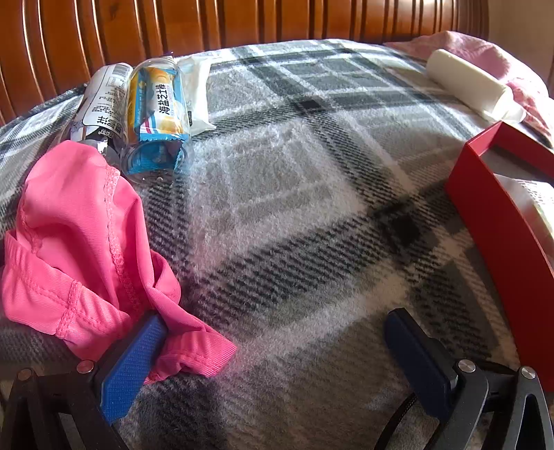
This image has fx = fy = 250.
Distance from the red container at column 492, row 222 to the spot at pixel column 377, row 112?
6.2 in
distance from the spot at pixel column 472, row 247 to the spot at pixel column 204, row 52?
18.4 in
Estimate the distance between the camera and the pink garment at column 80, row 249.
2.9 in
